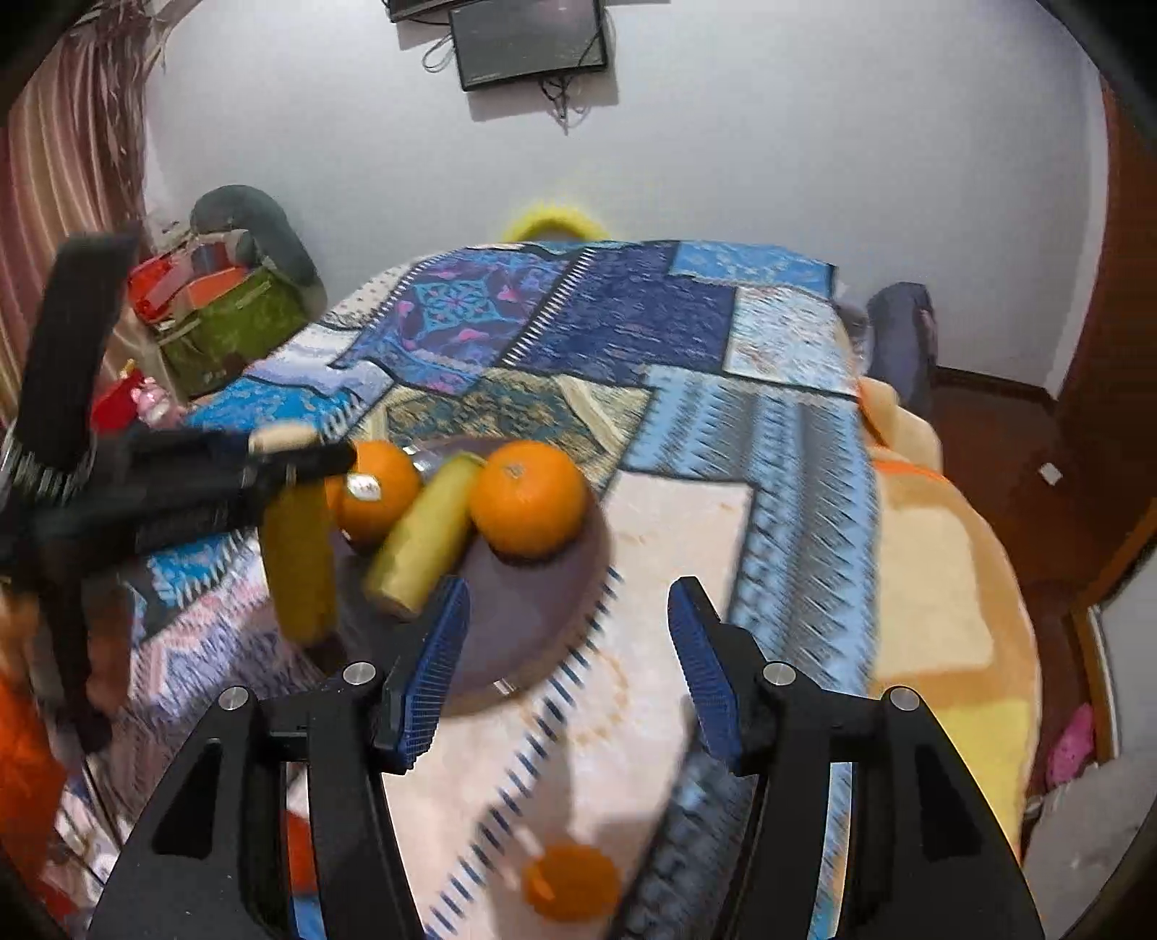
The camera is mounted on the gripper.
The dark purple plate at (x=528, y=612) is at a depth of 223mm.
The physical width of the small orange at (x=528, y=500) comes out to 60mm.
